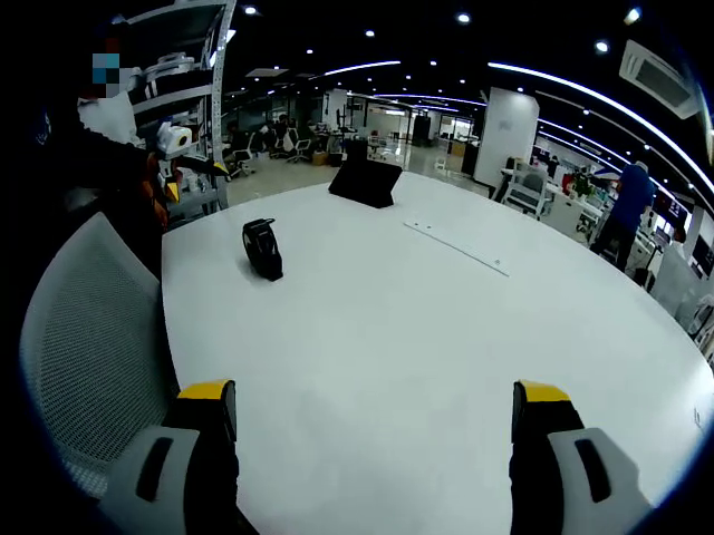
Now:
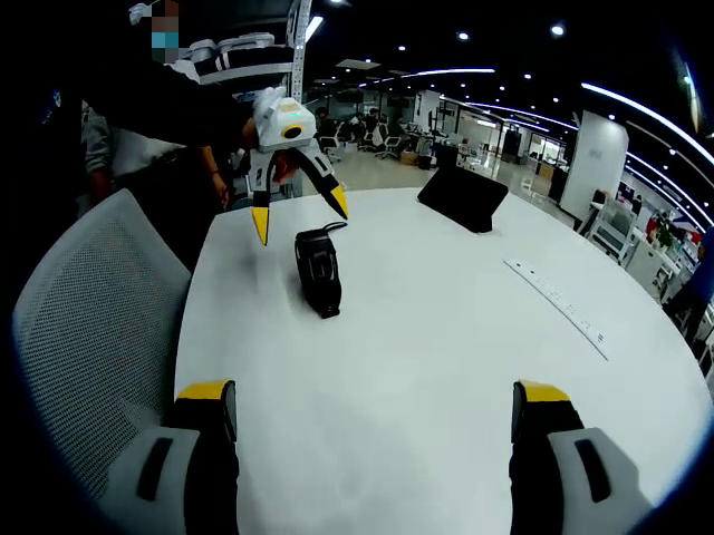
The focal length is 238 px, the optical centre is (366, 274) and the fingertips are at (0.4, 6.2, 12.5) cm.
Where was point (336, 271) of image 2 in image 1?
[276, 246]
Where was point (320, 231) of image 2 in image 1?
[260, 220]
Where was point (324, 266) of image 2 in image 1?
[267, 242]
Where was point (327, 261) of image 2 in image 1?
[269, 238]
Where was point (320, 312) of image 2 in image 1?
[269, 278]
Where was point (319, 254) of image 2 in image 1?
[263, 233]
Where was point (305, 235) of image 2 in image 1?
[250, 224]
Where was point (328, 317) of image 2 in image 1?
[275, 280]
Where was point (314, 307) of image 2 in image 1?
[263, 275]
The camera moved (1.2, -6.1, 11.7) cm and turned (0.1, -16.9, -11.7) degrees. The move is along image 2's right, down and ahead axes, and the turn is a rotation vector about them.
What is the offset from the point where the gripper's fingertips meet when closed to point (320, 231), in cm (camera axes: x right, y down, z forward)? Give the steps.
Same point in image 1: (260, 220)
Lens distortion: too large to triangulate
Depth by eye ≈ 29.5 cm
Right of the camera = (x − centre x) × depth ÷ focal length = (320 − 366) × 29.5 ÷ 238 = -5.7 cm
Down from the camera = (y − centre y) × depth ÷ focal length = (231 − 274) × 29.5 ÷ 238 = -5.3 cm
From the fingertips = (right, down, depth) − fingertips = (-5.7, -5.3, 29.5) − (0.4, 6.2, 12.5) = (-6.1, -11.5, 17.0) cm
Between the fingers? no
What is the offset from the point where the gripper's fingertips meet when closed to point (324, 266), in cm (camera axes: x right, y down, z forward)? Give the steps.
Same point in image 1: (267, 242)
Lens distortion: too large to triangulate
Depth by eye ≈ 27.4 cm
Right of the camera = (x − centre x) × depth ÷ focal length = (324 − 366) × 27.4 ÷ 238 = -4.8 cm
Down from the camera = (y − centre y) × depth ÷ focal length = (266 − 274) × 27.4 ÷ 238 = -0.9 cm
From the fingertips = (right, down, depth) − fingertips = (-4.8, -0.9, 27.4) − (0.4, 6.2, 12.5) = (-5.2, -7.1, 14.9) cm
Between the fingers? no
